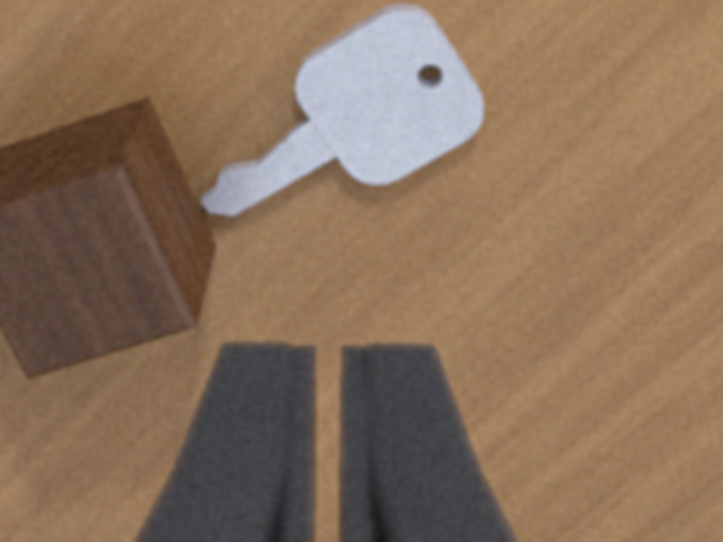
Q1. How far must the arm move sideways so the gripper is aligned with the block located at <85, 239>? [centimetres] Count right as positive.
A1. -3.5

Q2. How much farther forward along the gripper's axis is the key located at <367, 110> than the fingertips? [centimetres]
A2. 11.3

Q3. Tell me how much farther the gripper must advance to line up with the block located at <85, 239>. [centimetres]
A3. 9.0

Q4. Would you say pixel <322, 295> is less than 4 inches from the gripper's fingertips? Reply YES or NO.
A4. NO

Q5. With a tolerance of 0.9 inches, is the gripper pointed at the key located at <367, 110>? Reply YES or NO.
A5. YES

